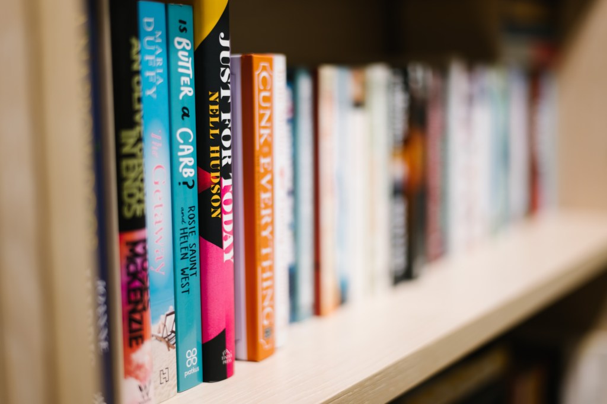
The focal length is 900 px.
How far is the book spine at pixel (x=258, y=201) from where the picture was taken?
22.6 in
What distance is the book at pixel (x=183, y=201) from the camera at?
20.9 in
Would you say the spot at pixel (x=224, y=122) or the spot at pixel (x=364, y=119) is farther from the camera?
the spot at pixel (x=364, y=119)
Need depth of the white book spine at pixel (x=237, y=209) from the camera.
22.6 in
